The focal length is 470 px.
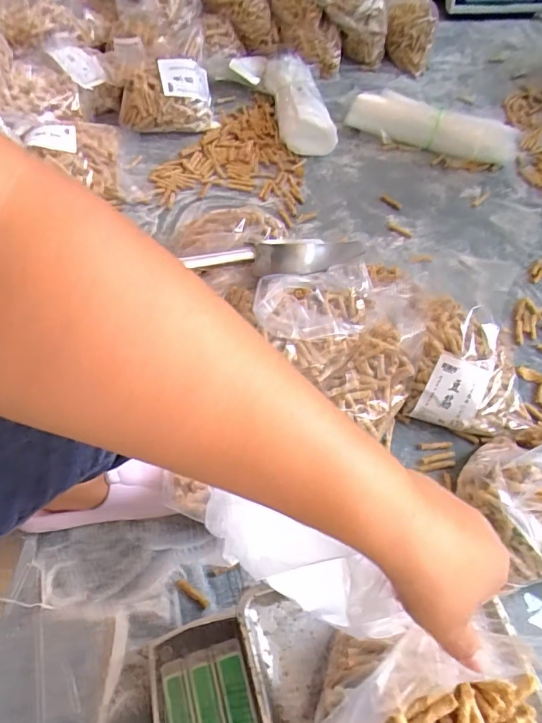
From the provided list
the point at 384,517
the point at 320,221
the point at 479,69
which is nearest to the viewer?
the point at 384,517

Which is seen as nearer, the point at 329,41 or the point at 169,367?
the point at 169,367

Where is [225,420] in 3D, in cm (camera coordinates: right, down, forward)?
(-1.8, 2.3, 18.3)

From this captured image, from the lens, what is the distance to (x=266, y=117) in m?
1.028

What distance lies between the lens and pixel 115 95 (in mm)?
965

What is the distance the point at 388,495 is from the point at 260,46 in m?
1.231

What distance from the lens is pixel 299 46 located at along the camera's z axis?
3.602 feet

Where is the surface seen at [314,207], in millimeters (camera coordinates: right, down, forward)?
(84, -294, 905)

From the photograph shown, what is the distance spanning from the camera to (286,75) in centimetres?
102.6

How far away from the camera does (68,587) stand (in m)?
0.540

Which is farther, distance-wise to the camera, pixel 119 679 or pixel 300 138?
pixel 300 138

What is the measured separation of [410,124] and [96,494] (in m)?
0.947

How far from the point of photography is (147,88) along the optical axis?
36.62 inches

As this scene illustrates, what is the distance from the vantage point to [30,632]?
51.5 centimetres

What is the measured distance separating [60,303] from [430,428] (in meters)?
0.608

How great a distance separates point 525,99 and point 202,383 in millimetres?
1313

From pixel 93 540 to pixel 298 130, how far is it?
82.0 cm

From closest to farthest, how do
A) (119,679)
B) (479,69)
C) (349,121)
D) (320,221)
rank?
(119,679), (320,221), (349,121), (479,69)

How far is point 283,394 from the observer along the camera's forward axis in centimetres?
19.6

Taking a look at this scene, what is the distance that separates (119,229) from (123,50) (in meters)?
1.029

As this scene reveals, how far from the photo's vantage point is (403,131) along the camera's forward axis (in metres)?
1.013

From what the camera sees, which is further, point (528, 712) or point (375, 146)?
point (375, 146)

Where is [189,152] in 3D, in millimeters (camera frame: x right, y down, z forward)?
(-165, -423, 957)
